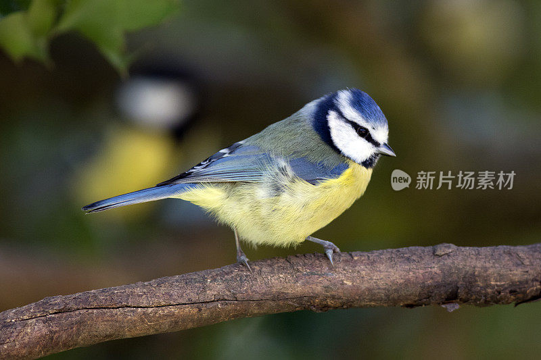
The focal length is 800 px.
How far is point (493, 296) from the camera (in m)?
0.277
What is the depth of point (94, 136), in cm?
40.3
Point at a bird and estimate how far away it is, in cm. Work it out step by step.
Position in the image: (285, 175)
Opposite edges: (88, 213), (388, 134)
Apparent span = √((388 − 88)² + (213 − 134)²) = 310 px
Physical span ≈ 11.0 cm
Distance from the camera = focal length × physical span / apparent span = 800 × 11.0 / 310 = 28.4 cm
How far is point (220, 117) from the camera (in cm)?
40.9
